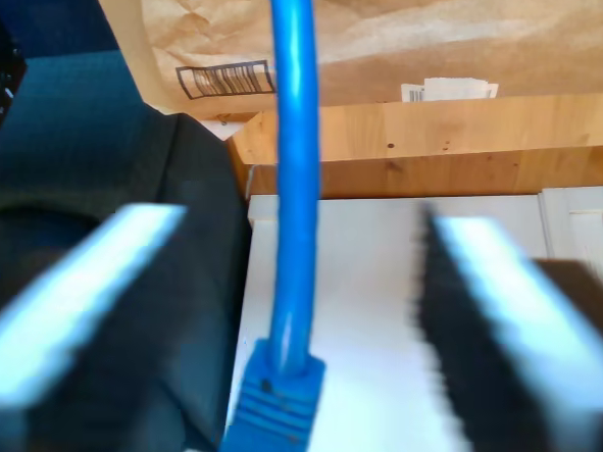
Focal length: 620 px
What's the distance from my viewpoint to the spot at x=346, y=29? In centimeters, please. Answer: 43.2
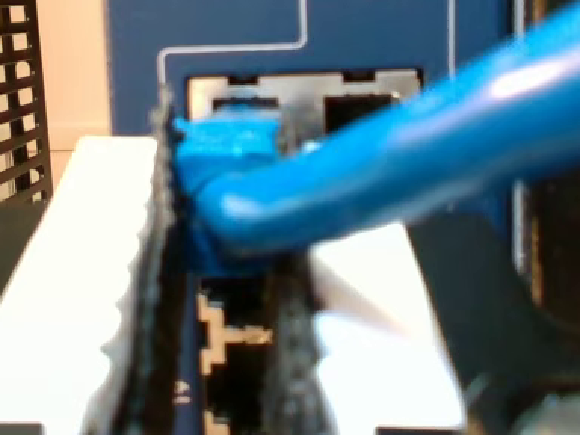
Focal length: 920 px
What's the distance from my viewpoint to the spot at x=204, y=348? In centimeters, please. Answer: 11.5
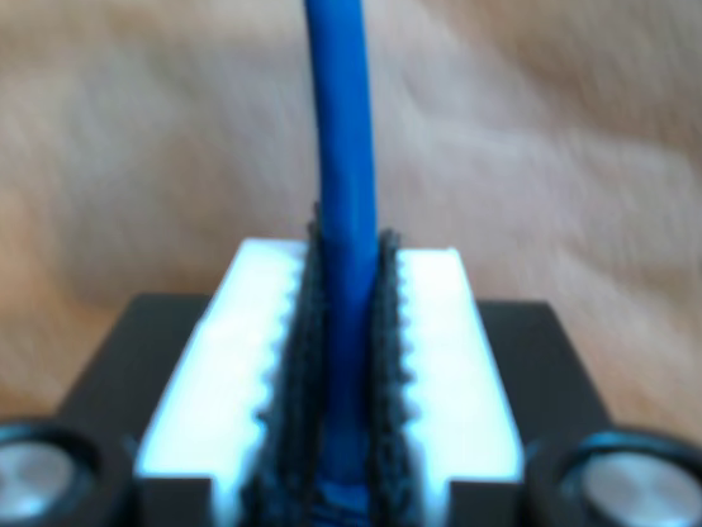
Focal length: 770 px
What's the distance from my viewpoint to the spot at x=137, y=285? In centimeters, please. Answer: 15.1
